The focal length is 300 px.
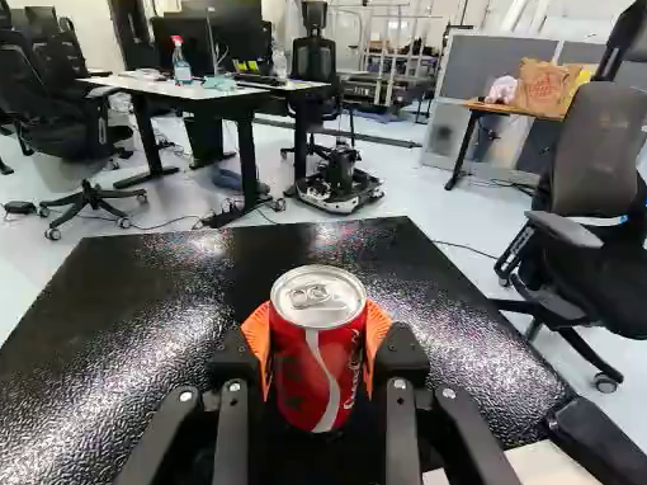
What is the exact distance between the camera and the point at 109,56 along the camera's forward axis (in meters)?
4.91

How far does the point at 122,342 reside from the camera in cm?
24.9

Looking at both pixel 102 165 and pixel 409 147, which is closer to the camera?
pixel 102 165

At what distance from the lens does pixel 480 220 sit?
2366 millimetres

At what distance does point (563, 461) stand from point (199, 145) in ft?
11.24

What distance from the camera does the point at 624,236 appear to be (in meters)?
1.18

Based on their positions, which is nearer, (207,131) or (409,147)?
(207,131)

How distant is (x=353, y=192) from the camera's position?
2.35m

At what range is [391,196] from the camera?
266.6 cm

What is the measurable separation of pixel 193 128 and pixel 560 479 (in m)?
3.43

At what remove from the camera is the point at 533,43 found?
2.54m

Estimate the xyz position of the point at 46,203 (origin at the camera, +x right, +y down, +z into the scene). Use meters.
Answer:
(-1.827, -0.253, 1.957)

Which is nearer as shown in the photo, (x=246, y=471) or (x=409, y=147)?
(x=246, y=471)

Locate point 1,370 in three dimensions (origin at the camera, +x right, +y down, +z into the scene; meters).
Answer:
(-0.249, 0.099, 0.218)

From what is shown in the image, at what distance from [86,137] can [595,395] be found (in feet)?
8.48

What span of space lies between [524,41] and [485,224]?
1569mm

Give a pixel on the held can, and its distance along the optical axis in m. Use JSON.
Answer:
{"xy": [319, 370], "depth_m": 0.166}

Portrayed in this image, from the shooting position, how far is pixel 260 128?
437.8 centimetres
